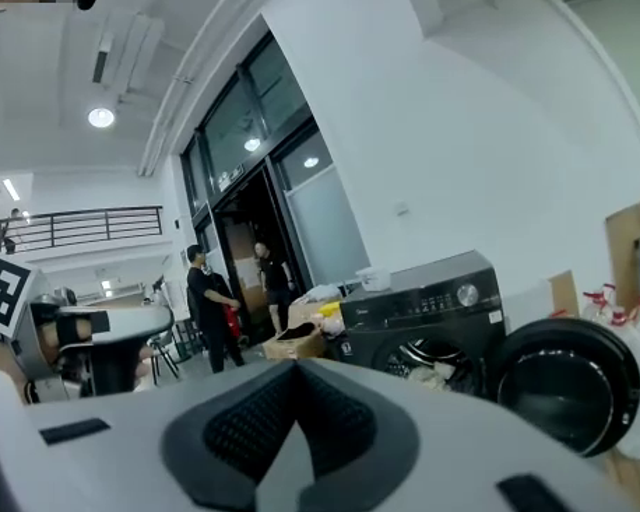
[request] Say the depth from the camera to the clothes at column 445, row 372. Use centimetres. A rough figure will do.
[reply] It's roughly 82 cm from the lens.
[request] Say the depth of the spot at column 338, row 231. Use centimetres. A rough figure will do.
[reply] It's roughly 225 cm from the lens.
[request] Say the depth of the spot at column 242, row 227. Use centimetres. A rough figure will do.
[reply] It's roughly 367 cm from the lens.
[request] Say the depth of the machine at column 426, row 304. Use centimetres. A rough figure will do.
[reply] It's roughly 67 cm from the lens.
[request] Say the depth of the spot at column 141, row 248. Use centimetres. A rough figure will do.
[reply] It's roughly 392 cm from the lens.
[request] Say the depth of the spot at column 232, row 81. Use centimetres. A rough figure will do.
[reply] It's roughly 295 cm from the lens.
